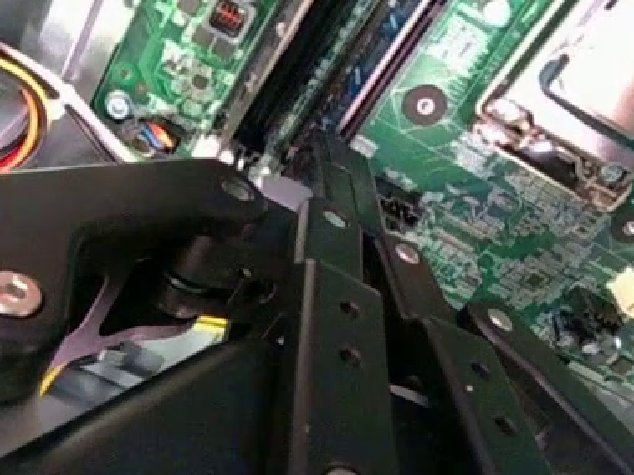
distance from the spot at pixel (102,474) to the processor socket @ (626,54) is roughly 6.3 inches
The Euclidean distance from the point @ (315,153) to the spot at pixel (410,84) measures 1.5 inches.
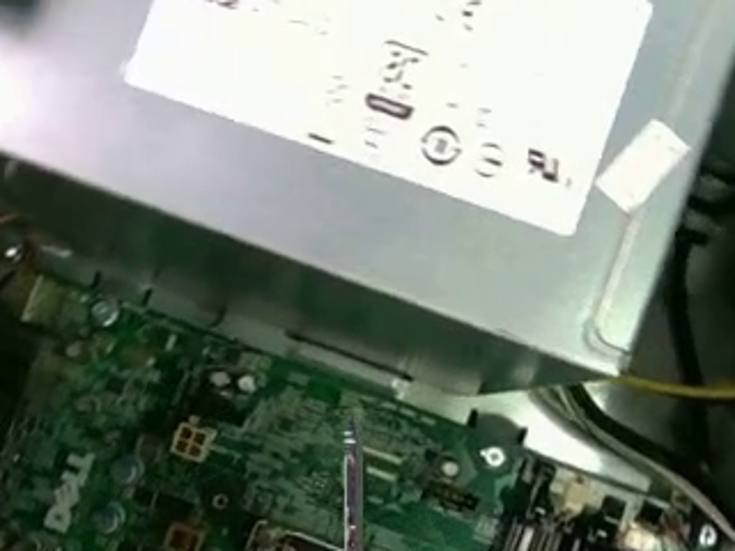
distance from the spot at pixel (729,37) to the grey metal power supply @ (331,125) is roughly 2.7 inches
The Euclidean distance from the spot at pixel (175,246) to the spot at pixel (722,435) measures 8.1 inches.
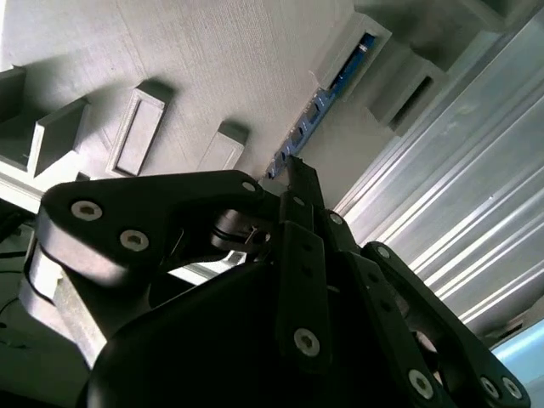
distance from the grey holder tray @ (212,59) to the spot at pixel (437,271) is roughly 8.7 inches
The Euclidean distance from the spot at pixel (468,27) to the spot at pixel (427,283) measures 7.2 inches.
